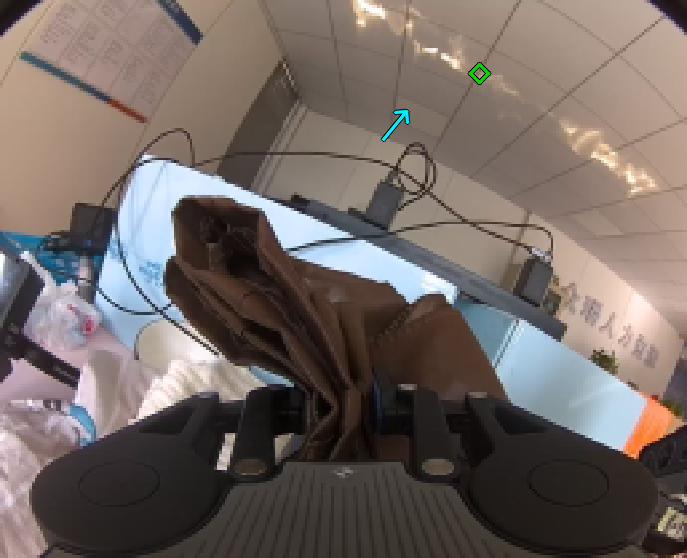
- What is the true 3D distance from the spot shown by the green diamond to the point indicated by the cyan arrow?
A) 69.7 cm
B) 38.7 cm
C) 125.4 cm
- C
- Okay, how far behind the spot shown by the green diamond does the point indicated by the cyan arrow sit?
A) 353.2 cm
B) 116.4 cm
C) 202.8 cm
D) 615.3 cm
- B
